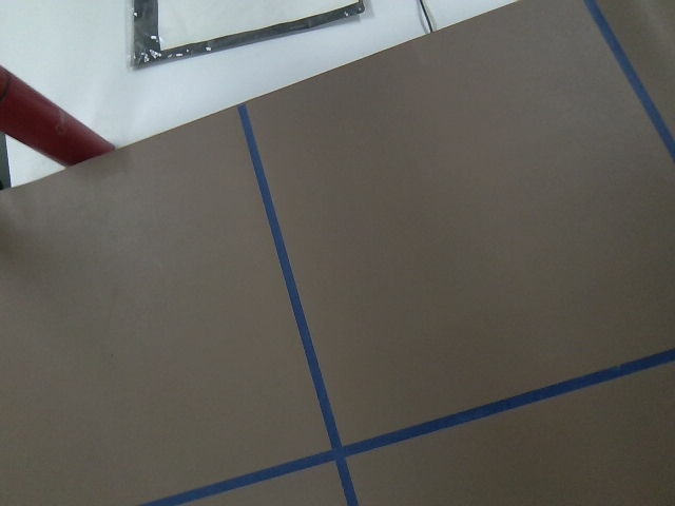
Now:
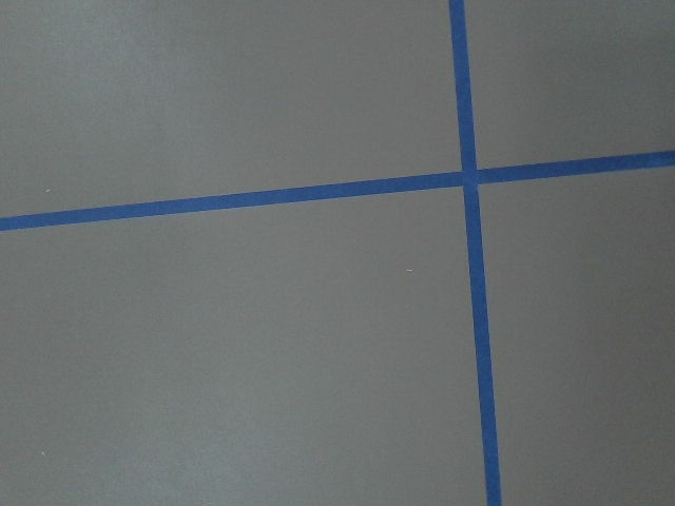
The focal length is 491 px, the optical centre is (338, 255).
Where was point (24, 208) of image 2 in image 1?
out of view
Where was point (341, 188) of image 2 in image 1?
[252, 474]
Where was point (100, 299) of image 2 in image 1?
out of view
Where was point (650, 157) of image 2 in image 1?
[458, 414]
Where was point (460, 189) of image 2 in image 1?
[333, 462]
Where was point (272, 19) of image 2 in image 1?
[190, 362]
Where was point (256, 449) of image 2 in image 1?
out of view
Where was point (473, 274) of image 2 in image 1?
out of view
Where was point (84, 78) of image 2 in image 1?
[68, 424]
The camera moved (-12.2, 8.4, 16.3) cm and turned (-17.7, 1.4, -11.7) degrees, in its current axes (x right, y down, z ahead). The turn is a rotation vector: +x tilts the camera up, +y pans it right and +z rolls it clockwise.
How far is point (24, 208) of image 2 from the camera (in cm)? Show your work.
In image 1: out of view, so can't triangulate
Estimated depth ≈ 37.2 cm
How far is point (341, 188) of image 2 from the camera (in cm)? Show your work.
In image 1: (252, 474)
Lens distortion: small
Corrected for the turn = (252, 474) rotated by (17.7, -1.4, 11.7) degrees = (222, 290)
Shift in x = 222 - 341 = -119 px
Pixels from centre = 222 - 338 = -116 px
Depth = (focal length × move right - pixels from centre × move ahead) / shift = (491 × (-12.2) - (-116) × 16.3) / (-119) = (-5990.2 - (-1890.8)) / (-119) = -4099.4 / (-119) = 34.4 cm
